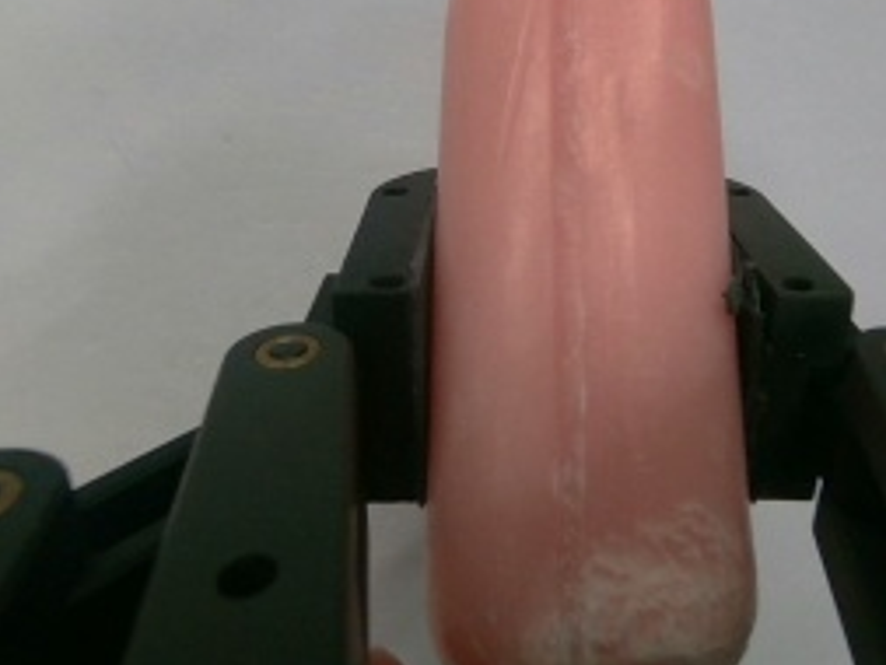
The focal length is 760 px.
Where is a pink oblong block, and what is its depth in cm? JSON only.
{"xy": [590, 551], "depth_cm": 7.2}
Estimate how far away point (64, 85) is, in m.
0.153
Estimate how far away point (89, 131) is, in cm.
15.1
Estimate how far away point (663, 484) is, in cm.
7.4
